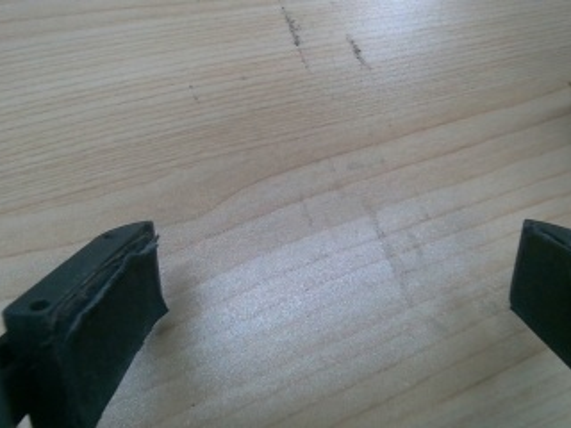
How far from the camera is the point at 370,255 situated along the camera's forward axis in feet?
0.37

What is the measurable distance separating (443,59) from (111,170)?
0.13 m

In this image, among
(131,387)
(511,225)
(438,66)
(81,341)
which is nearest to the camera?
(81,341)

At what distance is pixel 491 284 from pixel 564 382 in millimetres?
30

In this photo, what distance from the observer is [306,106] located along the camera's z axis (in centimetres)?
13.6

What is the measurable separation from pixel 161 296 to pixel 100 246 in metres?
0.03

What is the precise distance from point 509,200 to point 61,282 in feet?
0.41

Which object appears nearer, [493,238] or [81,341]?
[81,341]

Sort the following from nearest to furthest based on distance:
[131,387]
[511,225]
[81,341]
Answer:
[81,341], [131,387], [511,225]

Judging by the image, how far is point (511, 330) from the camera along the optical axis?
0.345ft

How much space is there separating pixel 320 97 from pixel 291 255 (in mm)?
60

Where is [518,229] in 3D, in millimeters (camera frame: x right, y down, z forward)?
(72, 5, 118)

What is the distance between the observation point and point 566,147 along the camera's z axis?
13.1 cm

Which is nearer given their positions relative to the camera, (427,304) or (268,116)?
(427,304)

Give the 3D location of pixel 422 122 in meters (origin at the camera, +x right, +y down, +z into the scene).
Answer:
(0.048, -0.032, 0.134)

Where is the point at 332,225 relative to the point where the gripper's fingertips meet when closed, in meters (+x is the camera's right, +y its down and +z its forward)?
(0.002, -0.003, 0.005)

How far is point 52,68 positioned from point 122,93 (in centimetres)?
2.9

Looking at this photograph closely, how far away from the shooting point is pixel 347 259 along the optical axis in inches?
4.43

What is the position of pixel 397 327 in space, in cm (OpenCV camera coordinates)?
(3.1, 3.1, 10.5)

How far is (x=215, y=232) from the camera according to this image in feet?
0.38

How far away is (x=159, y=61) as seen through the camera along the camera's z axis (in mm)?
143

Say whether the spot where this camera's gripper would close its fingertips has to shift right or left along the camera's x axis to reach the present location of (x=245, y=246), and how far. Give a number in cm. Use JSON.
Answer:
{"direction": "left", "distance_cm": 2.4}

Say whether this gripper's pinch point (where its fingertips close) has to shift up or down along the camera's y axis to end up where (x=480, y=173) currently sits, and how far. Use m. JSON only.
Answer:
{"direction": "up", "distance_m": 0.020}

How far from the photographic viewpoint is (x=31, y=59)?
0.14 meters

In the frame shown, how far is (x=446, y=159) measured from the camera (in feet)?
0.42

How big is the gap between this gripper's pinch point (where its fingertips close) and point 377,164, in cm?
3.2

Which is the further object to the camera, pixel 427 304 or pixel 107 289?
pixel 427 304
